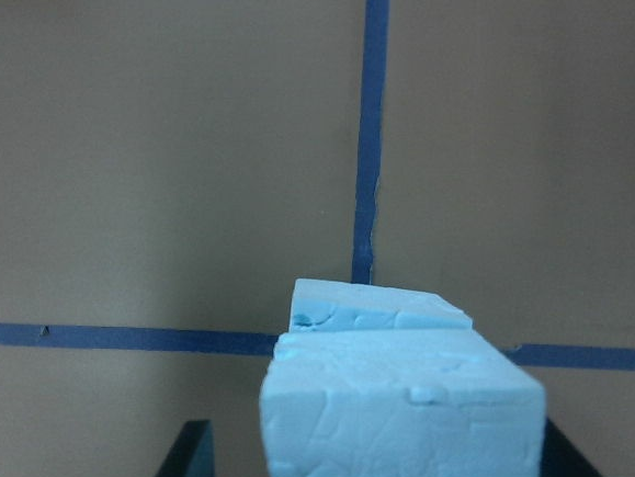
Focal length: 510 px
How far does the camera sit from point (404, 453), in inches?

4.3 in.

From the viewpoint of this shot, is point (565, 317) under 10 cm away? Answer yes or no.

No.

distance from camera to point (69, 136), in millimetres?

222 mm.

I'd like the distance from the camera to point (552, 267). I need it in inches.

8.6 in.

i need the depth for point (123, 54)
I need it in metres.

0.220 m.

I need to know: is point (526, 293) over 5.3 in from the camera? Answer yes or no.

Yes.

